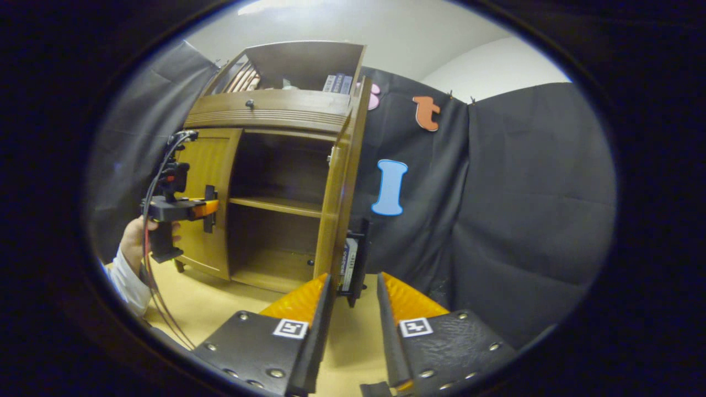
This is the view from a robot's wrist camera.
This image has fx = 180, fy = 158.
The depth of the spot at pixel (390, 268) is 896 millimeters.
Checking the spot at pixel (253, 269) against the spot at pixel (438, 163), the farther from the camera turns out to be the spot at pixel (438, 163).
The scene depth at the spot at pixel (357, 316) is 481 millimeters.
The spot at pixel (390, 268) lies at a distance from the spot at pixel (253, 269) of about 689 millimeters.
